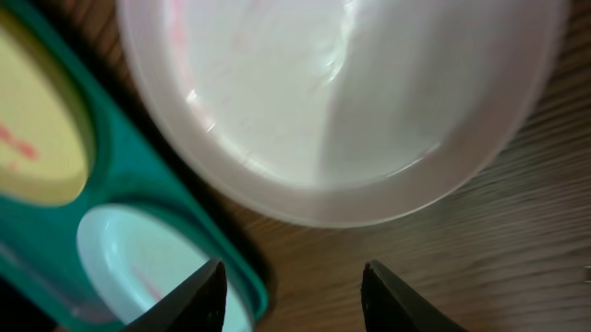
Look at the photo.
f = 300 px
(1) Where is the turquoise tray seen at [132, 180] left-right relative to the gripper fingers, and how far, in millimetres? A rough figure will do.
Solution: left: 127mm
(2) Hey, is the white plate seen at [337, 105] within 48mm of your fingertips right now? Yes or no?
Solution: no
(3) Robot self-check: advance 100mm in gripper direction; still short of the turquoise tray? Yes or no?
Solution: yes
